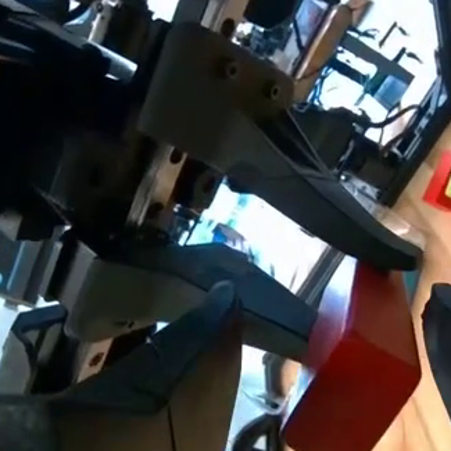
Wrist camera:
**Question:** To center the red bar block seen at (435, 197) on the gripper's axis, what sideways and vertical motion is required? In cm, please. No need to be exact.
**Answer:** 14 cm right; 8 cm down

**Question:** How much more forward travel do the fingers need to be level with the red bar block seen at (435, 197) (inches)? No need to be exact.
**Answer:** approximately 14 in

